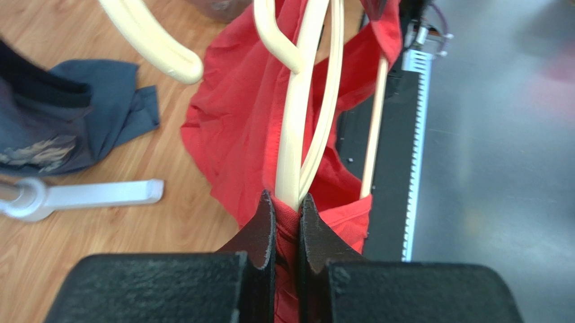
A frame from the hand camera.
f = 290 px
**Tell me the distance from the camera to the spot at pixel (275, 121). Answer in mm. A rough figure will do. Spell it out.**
one hundred forty millimetres

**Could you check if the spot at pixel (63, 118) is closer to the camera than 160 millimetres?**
no

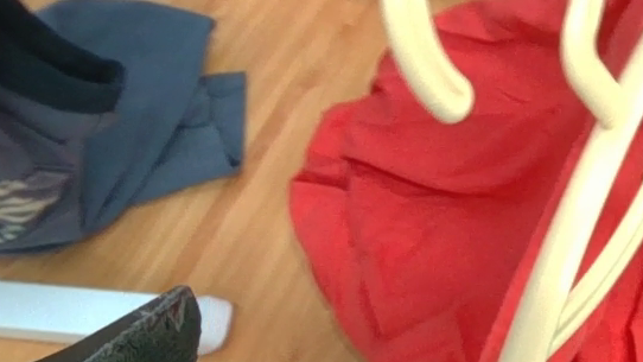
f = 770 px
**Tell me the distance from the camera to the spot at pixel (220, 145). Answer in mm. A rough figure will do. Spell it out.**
five hundred twenty millimetres

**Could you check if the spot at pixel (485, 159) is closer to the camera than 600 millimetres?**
yes

